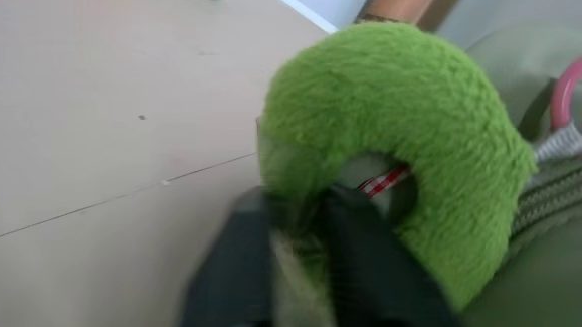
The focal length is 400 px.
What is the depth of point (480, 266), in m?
0.090
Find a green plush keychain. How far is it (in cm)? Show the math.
Pixel: (382, 88)
Edge pixels: (282, 67), (513, 214)
Apparent size = sqrt((513 - 282)**2 + (214 - 67)**2) = 274 px
True size ~ 6.1 cm
Distance = focal length * true size / apparent size = 400 * 6.1 / 274 = 8.9 cm
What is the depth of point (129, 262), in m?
0.186
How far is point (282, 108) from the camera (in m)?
0.089
